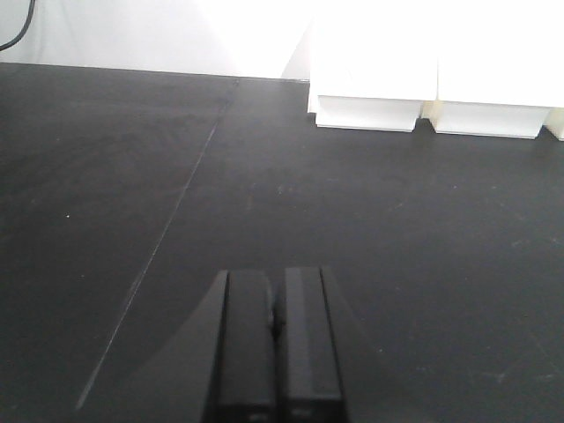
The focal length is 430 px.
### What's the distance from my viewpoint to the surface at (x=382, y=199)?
43.6 centimetres, roughly.

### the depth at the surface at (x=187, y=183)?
Approximately 45.1 centimetres.

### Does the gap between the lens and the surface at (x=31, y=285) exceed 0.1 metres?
Yes.

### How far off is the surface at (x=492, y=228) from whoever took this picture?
Approximately 40.2 centimetres.

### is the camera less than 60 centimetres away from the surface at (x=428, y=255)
Yes.

